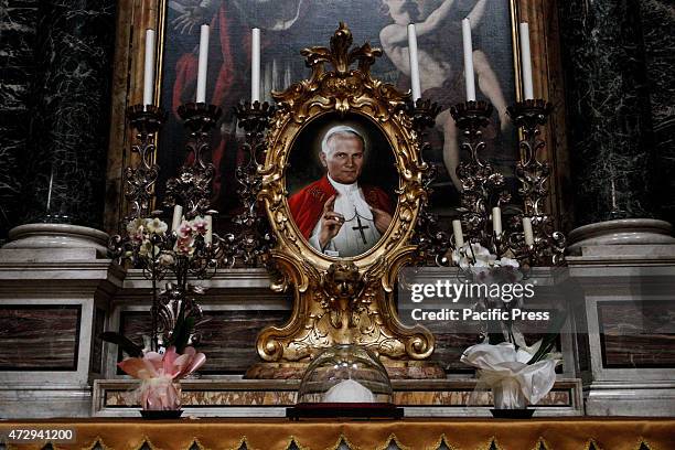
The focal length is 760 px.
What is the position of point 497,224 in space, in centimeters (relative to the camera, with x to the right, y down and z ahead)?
(89, 0, 419)

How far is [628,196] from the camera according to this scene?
4.62 meters

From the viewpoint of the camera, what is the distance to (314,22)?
565 cm

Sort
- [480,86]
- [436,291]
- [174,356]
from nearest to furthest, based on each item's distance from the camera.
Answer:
[174,356] → [436,291] → [480,86]

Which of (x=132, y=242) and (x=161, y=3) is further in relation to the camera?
(x=161, y=3)

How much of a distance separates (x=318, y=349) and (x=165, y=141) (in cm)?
200

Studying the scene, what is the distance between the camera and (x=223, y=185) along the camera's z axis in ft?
17.3

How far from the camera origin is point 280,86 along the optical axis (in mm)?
5465

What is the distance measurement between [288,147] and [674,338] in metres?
2.47

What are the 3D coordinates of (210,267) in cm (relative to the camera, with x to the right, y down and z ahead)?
(-74, 25, 442)

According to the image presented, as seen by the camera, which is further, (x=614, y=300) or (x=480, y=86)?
(x=480, y=86)

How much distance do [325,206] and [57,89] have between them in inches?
74.2

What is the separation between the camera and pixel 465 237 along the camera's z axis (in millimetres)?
4438

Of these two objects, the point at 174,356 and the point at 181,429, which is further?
the point at 174,356

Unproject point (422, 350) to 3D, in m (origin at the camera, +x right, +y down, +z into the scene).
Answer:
(0.49, 0.72, 4.34)

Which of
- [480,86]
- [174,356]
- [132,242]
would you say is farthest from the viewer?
[480,86]

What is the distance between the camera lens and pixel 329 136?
477 cm

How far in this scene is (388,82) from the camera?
18.0ft

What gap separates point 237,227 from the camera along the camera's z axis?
16.9 ft

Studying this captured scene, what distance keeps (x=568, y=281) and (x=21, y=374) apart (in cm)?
312

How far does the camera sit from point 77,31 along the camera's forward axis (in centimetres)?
498

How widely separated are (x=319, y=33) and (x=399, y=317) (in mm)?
2305

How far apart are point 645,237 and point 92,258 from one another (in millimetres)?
3223
